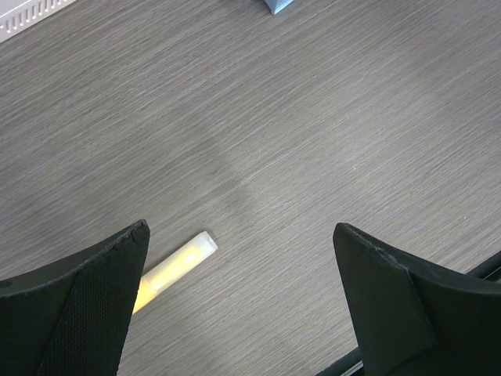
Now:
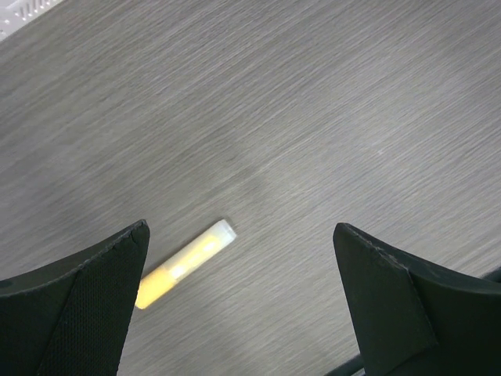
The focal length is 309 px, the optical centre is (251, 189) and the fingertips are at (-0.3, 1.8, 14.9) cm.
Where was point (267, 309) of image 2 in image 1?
[247, 319]
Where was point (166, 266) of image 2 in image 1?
[147, 278]
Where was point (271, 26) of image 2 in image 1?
[252, 47]
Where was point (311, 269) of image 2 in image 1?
[289, 280]
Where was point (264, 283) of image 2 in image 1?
[244, 294]
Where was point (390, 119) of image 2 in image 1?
[363, 137]
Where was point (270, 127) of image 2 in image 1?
[251, 142]
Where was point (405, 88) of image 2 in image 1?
[376, 109]
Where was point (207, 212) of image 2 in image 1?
[189, 224]
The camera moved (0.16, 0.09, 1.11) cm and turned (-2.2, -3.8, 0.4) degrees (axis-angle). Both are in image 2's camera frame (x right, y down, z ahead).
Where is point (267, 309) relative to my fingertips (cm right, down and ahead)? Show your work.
Same point in image 1: (247, 319)
Lens distortion: small
Without the rotation = (247, 319) rotated by (2.2, 3.8, -0.4) degrees = (268, 305)
Parallax in y = 305 - 309 = -4 px, too small to triangulate
Depth ~ 31.6 cm
Right of the camera = (x - centre x) * depth / focal length = (267 - 251) * 31.6 / 309 = 1.6 cm
Down from the camera = (y - centre y) * depth / focal length = (309 - 189) * 31.6 / 309 = 12.3 cm
From the fingertips = (right, down, depth) - fingertips = (1.6, 12.3, 31.6) - (-0.3, 1.8, 14.9) = (1.9, 10.5, 16.7) cm
Is that point where the fingertips would close? no
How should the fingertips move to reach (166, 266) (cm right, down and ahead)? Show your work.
Same point in image 1: (147, 278)
Lens distortion: small
Without the rotation = (147, 278) rotated by (2.2, 3.8, -0.4) degrees = (171, 264)
Parallax in x = 171 - 166 = 5 px, too small to triangulate
Depth ~ 29.3 cm
Right of the camera = (x - centre x) * depth / focal length = (166 - 251) * 29.3 / 309 = -8.1 cm
Down from the camera = (y - centre y) * depth / focal length = (266 - 189) * 29.3 / 309 = 7.3 cm
From the fingertips = (right, down, depth) - fingertips = (-8.1, 7.3, 29.3) - (-0.3, 1.8, 14.9) = (-7.8, 5.5, 14.4) cm
Is that point where the fingertips would close? no
